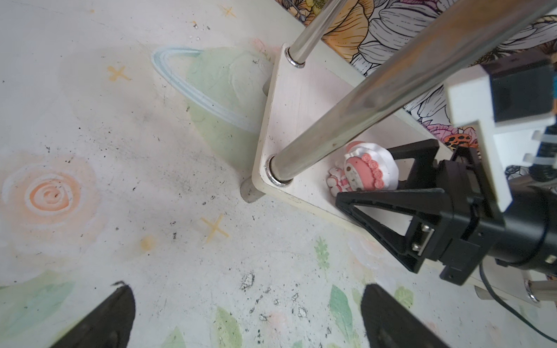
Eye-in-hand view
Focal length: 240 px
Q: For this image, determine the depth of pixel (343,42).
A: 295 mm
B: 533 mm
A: B
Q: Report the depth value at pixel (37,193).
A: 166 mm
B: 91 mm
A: A
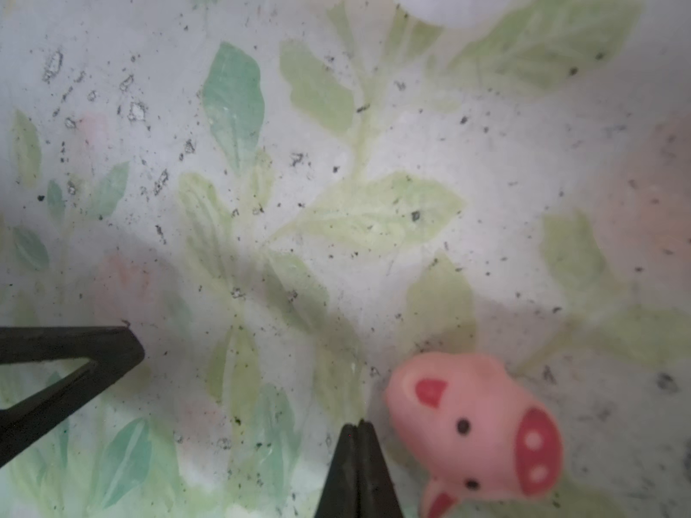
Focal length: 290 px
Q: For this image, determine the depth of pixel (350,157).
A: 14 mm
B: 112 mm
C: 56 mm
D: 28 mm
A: B
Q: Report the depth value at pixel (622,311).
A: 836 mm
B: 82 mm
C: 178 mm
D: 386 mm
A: B
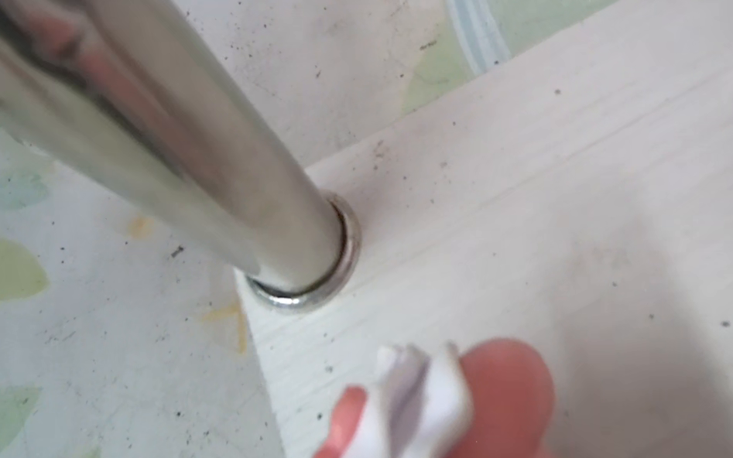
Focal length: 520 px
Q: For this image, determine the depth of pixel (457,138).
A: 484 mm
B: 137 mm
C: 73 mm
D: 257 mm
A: B
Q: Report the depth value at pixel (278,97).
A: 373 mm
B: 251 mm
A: B
